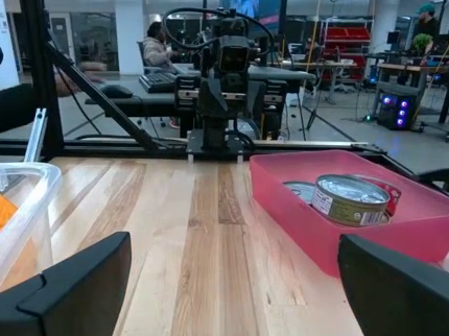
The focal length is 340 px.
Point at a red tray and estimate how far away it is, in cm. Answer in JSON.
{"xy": [422, 231], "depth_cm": 37.1}
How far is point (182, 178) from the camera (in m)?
0.642
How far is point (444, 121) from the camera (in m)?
4.367
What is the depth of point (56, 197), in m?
0.553
